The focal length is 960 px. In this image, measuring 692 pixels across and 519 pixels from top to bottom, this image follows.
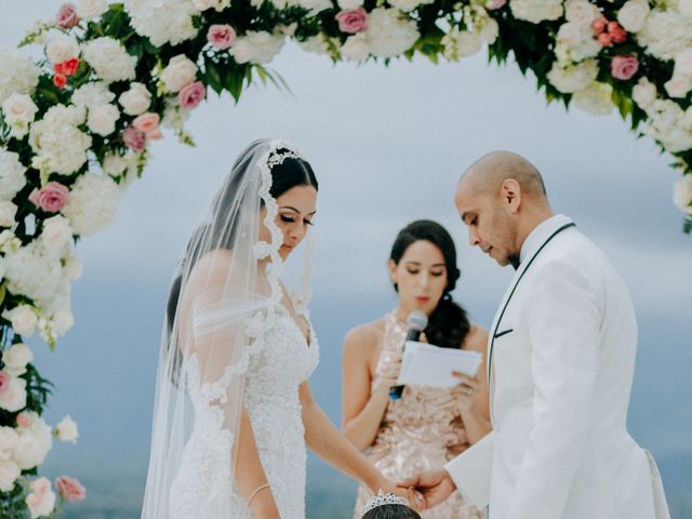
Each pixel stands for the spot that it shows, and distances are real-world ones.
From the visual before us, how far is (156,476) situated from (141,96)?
6.29 ft

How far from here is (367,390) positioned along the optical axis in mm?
6766

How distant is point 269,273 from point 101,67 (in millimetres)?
1547

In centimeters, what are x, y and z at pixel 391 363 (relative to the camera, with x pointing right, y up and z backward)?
(32, -72, -668)

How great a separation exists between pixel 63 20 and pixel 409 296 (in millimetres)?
2937

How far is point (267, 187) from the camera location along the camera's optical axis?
14.5 feet

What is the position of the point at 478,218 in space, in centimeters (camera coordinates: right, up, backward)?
(58, 18, -425)

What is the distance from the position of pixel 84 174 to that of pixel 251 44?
1095 millimetres

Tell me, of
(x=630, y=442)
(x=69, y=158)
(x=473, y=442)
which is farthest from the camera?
(x=473, y=442)

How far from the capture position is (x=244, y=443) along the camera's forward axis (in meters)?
4.14

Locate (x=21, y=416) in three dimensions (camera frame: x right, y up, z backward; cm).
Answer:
(-162, -79, -482)

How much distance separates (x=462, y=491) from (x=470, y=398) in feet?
5.70

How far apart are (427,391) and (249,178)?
2.66m

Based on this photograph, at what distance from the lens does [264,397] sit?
4371 mm

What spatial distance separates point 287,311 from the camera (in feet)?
14.8

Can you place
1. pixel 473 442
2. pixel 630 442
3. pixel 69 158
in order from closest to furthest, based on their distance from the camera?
pixel 630 442, pixel 69 158, pixel 473 442

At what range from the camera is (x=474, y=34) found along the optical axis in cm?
502

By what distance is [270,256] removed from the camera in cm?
445

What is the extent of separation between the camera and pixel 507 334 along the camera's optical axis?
4.05m

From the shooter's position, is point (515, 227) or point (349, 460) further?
point (349, 460)

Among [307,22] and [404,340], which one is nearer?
[307,22]

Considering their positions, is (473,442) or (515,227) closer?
(515,227)

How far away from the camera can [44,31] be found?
5242 millimetres
